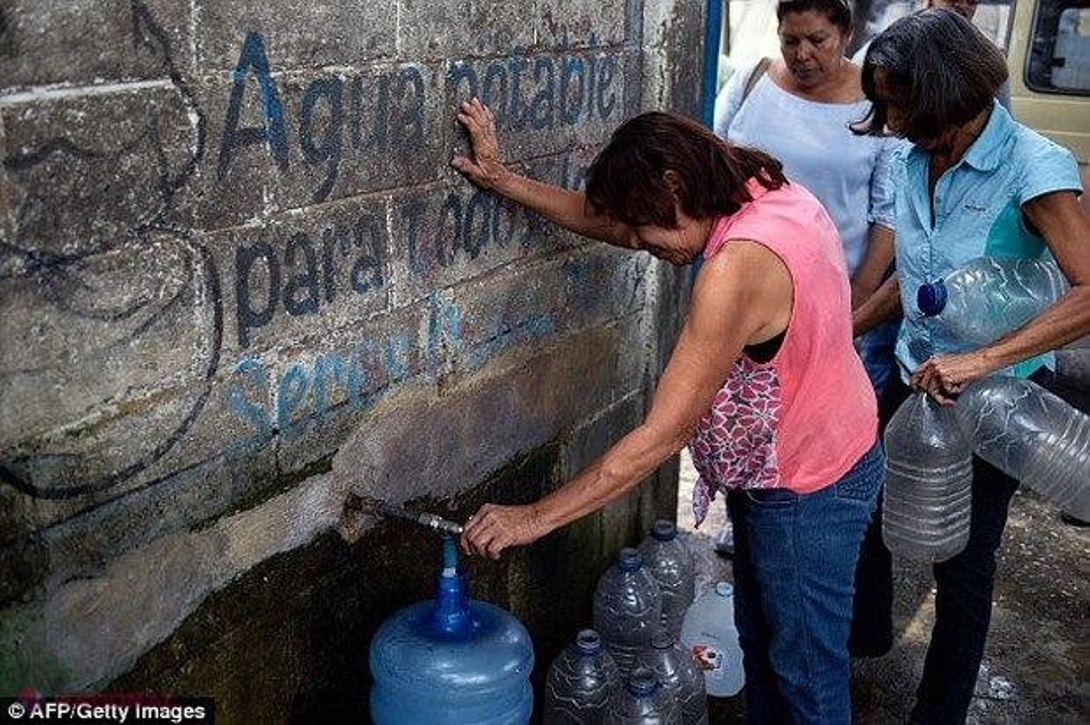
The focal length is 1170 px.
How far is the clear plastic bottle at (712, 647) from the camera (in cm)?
399.0
